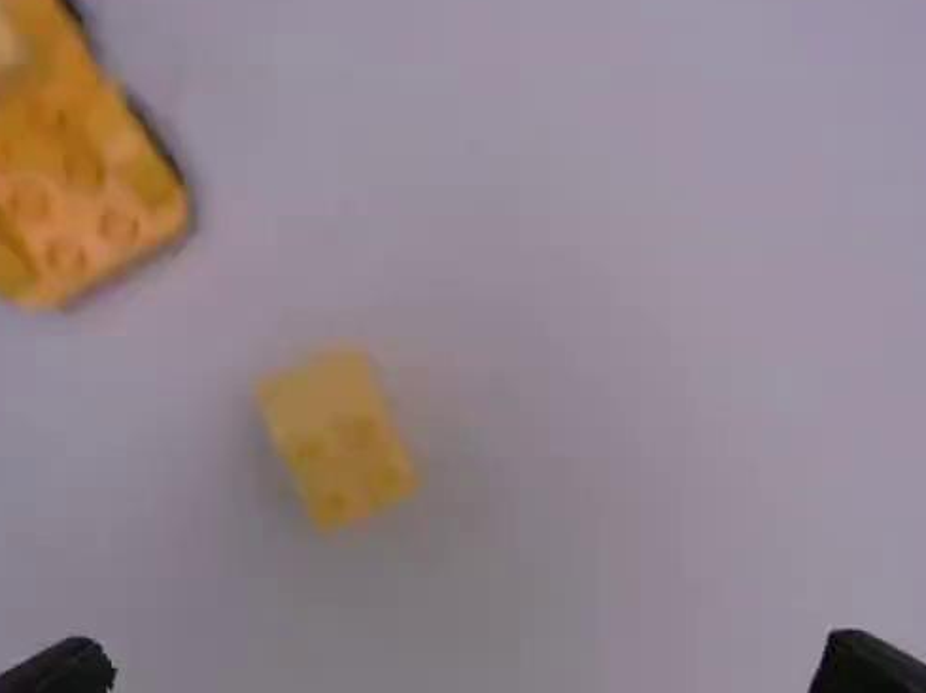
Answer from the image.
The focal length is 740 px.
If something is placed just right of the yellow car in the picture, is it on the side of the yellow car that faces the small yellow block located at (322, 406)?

yes

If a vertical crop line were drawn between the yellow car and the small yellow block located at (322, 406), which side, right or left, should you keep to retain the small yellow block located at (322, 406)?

right

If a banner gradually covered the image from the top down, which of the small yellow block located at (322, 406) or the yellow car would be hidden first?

the yellow car

